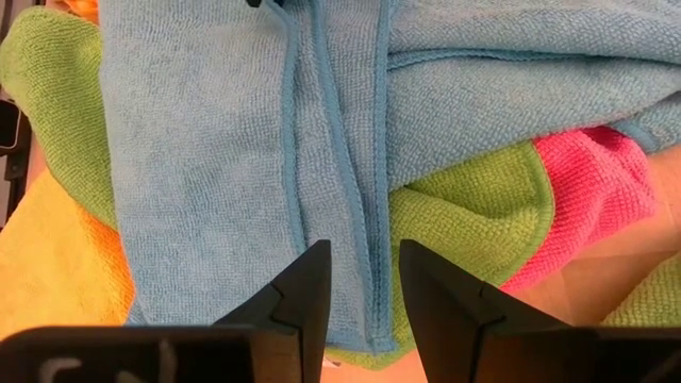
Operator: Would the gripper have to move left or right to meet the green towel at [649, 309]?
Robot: Right.
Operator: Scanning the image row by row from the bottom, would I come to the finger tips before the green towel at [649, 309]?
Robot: No.
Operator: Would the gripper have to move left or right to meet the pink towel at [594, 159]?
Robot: Right.
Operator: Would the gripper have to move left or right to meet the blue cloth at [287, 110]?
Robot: Left.
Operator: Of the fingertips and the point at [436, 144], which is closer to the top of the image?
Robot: The point at [436, 144].
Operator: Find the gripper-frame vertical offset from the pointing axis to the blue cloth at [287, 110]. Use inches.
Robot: Up: 1.5 in.
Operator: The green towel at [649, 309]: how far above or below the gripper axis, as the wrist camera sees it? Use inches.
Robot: Down: 1.2 in.
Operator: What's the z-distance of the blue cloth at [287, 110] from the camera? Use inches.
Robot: 5.6 in.
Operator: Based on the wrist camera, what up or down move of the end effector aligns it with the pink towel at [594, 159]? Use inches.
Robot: Up: 0.9 in.
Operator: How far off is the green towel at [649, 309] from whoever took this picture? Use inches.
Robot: 5.1 in.
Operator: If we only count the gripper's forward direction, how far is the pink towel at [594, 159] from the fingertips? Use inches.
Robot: 1.0 in.
